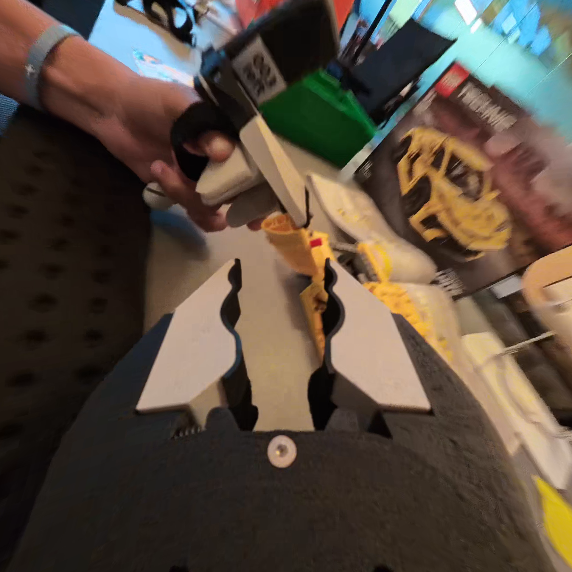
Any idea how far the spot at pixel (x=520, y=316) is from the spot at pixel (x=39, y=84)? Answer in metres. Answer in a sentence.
The spot at pixel (x=520, y=316) and the spot at pixel (x=39, y=84) sit about 4.148 meters from each other.
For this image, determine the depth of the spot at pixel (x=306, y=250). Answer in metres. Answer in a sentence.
The camera depth at the spot at pixel (x=306, y=250) is 0.147 meters.
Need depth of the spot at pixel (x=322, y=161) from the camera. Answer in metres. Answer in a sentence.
Along the camera's viewing axis, the spot at pixel (x=322, y=161) is 0.563 meters out.
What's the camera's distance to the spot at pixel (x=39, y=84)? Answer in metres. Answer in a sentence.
Along the camera's viewing axis, the spot at pixel (x=39, y=84) is 0.181 meters out.
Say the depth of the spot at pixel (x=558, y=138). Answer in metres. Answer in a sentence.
The spot at pixel (x=558, y=138) has a depth from the camera of 0.359 meters.
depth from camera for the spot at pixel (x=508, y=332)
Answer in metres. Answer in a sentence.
The photo places the spot at pixel (x=508, y=332) at a depth of 2.628 meters.
